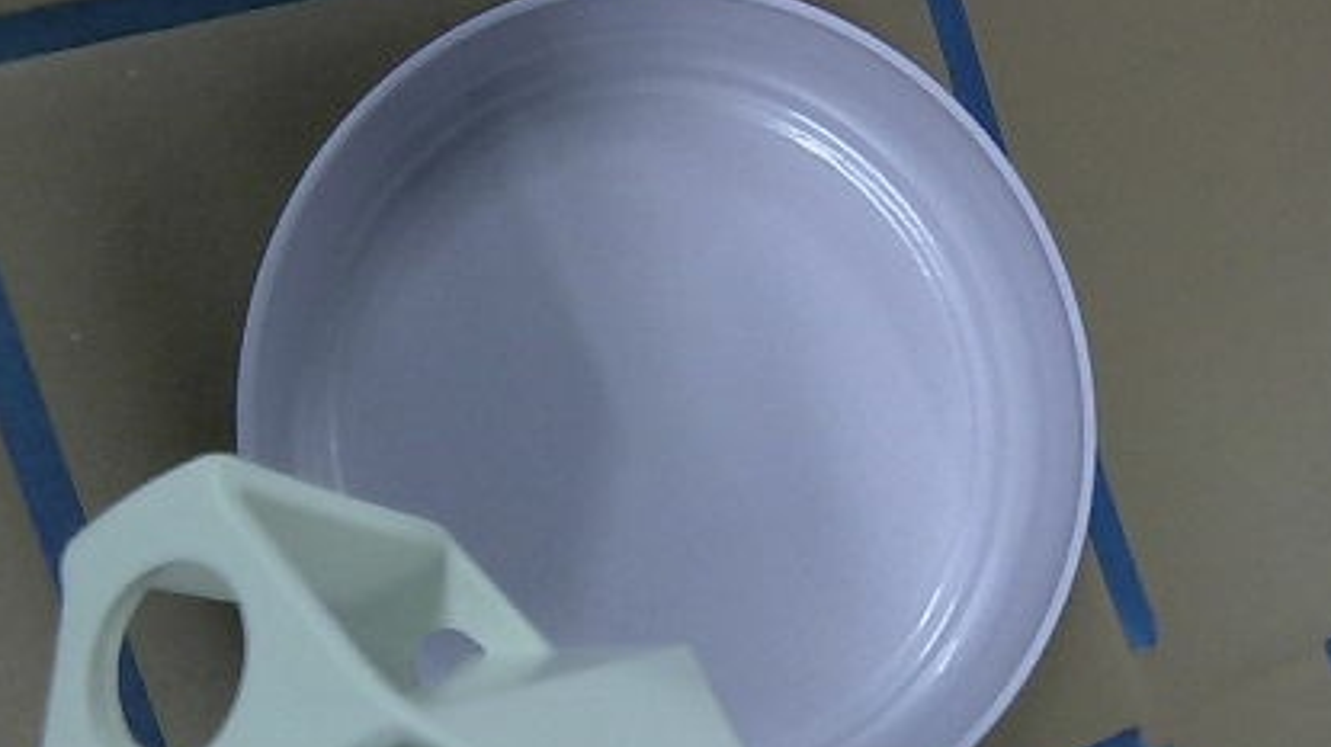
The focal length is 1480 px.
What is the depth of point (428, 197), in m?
0.330
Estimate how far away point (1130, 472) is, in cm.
39.6
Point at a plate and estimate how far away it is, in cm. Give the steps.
Pixel: (659, 290)
Opposite edges: (360, 106), (1063, 594)
Size in pixels = √((1063 - 360)² + (594 - 106)²) = 856 px
Physical size ≈ 19.7 cm
Depth = focal length · physical size / size in pixels = 1480 · 19.7 / 856 = 34.1 cm
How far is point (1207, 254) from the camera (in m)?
0.406
